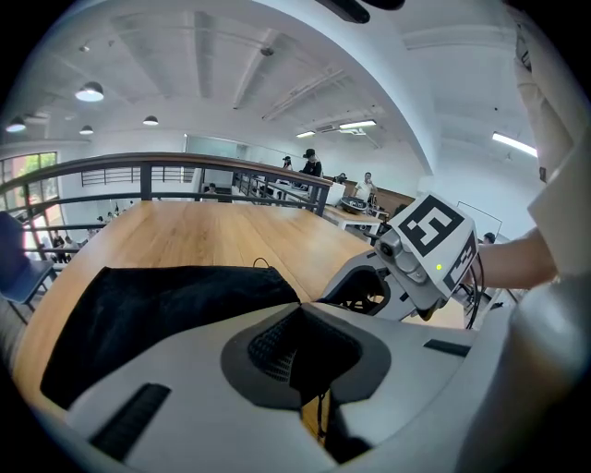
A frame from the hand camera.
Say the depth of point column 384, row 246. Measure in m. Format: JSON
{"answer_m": 0.145}
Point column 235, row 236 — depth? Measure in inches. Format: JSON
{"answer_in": 15.7}
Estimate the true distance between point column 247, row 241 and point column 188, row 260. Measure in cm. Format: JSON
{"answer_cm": 16.6}
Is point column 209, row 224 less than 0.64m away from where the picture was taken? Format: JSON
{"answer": true}
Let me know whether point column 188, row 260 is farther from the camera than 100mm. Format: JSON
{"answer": true}
